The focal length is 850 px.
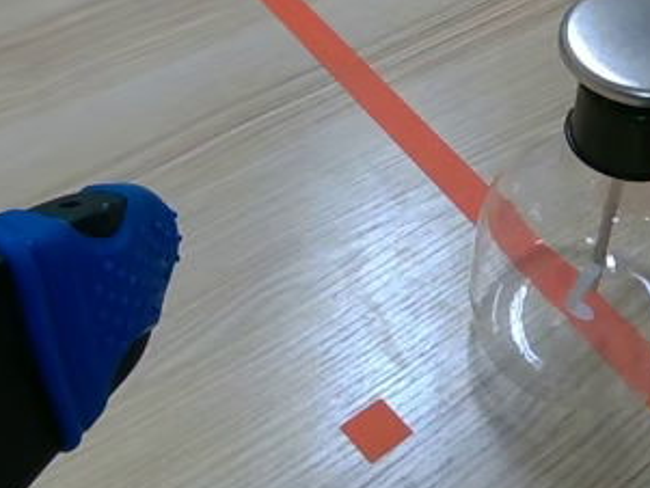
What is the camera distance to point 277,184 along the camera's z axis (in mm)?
407

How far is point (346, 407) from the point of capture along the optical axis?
337 millimetres

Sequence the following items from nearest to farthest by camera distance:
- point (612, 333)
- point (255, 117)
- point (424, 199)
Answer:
point (612, 333) < point (424, 199) < point (255, 117)

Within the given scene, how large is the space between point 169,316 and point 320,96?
0.465ft

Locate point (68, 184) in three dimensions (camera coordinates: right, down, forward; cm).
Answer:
(-12.0, -2.9, 41.9)

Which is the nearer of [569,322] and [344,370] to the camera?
[569,322]

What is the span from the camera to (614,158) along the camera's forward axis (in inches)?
9.60

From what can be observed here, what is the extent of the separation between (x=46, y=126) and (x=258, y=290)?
0.502ft

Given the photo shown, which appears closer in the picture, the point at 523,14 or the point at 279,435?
the point at 279,435

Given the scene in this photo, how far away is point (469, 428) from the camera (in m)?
0.327

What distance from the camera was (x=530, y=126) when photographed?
41.5 centimetres

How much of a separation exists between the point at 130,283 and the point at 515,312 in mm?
221

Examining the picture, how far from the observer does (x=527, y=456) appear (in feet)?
1.041

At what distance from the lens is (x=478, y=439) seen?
0.323 metres

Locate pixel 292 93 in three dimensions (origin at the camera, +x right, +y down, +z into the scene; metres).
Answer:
(-0.016, -0.078, 0.442)

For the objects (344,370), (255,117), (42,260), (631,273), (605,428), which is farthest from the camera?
(255,117)

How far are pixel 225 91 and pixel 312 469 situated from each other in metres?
0.210

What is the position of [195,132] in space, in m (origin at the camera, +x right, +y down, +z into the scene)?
(-0.063, -0.056, 0.433)

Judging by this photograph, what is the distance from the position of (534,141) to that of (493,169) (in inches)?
1.11

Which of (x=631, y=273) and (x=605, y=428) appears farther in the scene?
(x=605, y=428)

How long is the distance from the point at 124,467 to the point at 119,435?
0.044ft

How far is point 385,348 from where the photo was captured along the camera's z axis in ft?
1.151

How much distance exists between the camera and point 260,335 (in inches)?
14.19
